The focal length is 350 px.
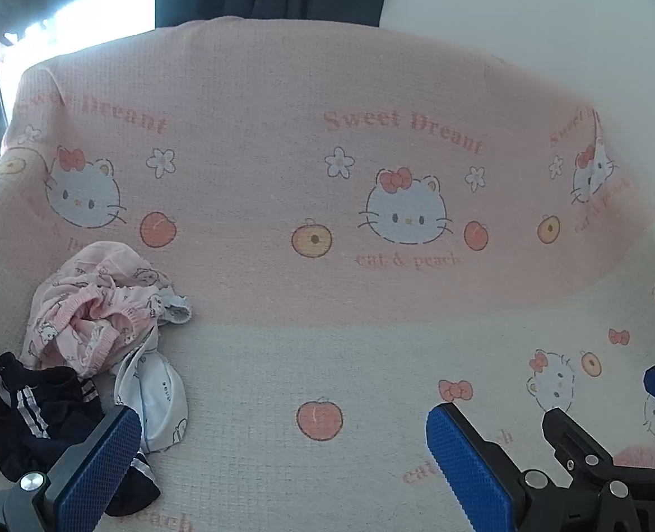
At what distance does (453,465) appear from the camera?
89 mm

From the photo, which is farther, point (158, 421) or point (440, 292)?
point (440, 292)

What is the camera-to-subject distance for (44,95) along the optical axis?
1.391 ft

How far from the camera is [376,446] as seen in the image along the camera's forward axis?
1.124 ft

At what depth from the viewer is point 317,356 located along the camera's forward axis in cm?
43.5

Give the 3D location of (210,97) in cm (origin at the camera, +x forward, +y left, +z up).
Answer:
(51.7, 18.7, 29.5)

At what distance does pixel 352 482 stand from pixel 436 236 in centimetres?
46.6

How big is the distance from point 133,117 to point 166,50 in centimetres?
13.8

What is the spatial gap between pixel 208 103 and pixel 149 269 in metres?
0.297

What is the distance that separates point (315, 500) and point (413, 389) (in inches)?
7.18

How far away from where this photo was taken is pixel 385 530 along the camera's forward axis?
0.266 meters

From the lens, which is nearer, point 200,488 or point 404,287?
point 200,488

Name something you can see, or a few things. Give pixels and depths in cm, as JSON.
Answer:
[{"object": "crumpled pink printed garment", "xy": [93, 305], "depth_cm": 36.1}]

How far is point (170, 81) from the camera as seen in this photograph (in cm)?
49.4

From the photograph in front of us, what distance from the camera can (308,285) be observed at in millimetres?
538

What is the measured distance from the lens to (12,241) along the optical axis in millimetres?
343

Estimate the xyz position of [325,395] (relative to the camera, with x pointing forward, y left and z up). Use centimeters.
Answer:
(39.1, 0.0, -15.3)
